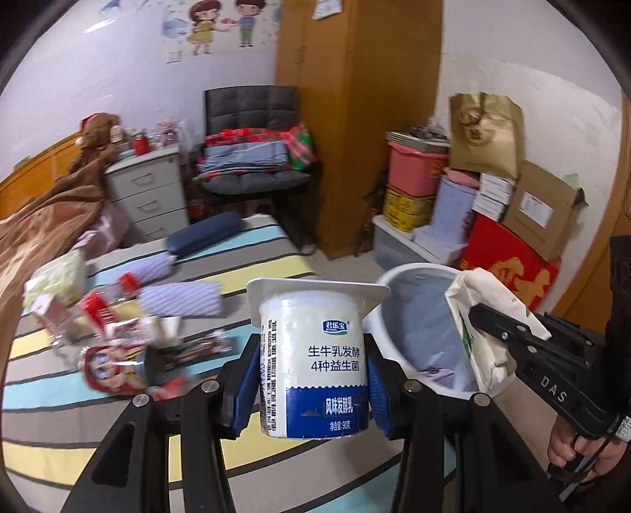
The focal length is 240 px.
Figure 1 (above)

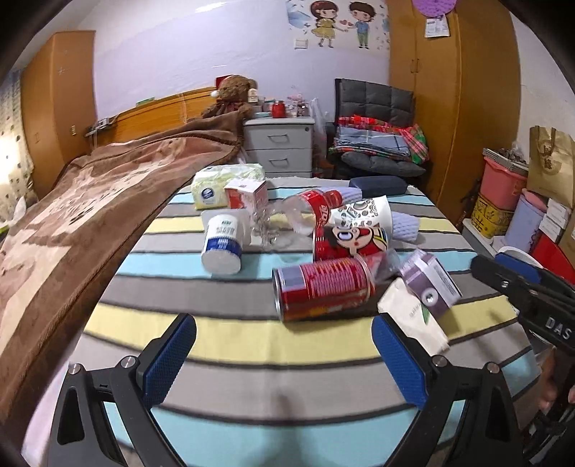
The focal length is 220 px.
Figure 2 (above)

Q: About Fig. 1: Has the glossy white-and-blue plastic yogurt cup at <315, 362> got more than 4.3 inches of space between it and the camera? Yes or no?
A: No.
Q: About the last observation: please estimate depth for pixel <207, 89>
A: Roughly 43.2 inches.
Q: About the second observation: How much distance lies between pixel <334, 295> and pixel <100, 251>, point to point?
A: Roughly 18.9 inches.
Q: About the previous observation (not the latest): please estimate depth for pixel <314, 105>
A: Roughly 33.9 inches.
